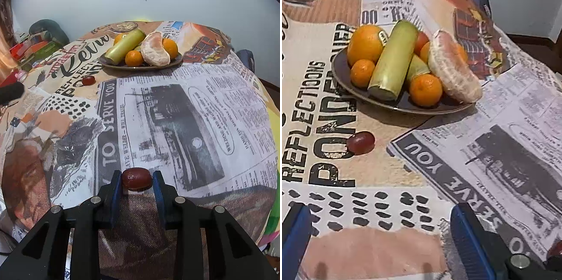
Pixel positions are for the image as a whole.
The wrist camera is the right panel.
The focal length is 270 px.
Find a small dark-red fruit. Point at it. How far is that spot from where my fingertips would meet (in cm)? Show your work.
Where the fingertips would meet: at (381, 208), depth: about 13.1 cm
Small dark-red fruit: at (360, 143), depth: about 25.4 cm
Ahead = object depth - fingertip depth = 25.4 - 13.1 = 12.3 cm
Right of the fingertips: about -2.0 cm
Down from the fingertips: about -3.0 cm
Distance = sqrt(ahead^2 + right^2 + down^2) = sqrt(12.3^2 + (-2.0)^2 + (-3.0)^2) = 12.8 cm
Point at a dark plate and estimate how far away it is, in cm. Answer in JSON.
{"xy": [347, 80], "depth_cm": 31.6}
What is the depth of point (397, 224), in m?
0.204
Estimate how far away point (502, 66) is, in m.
0.406
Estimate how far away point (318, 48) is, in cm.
39.4
